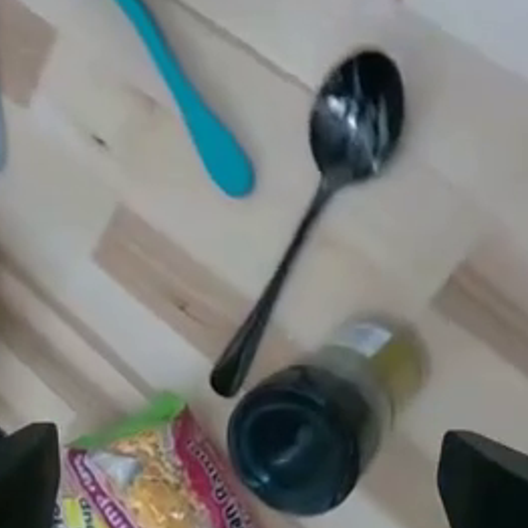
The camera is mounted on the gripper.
Q: What's the actual width across the black lid?
A: Best guess: 4.2 cm.
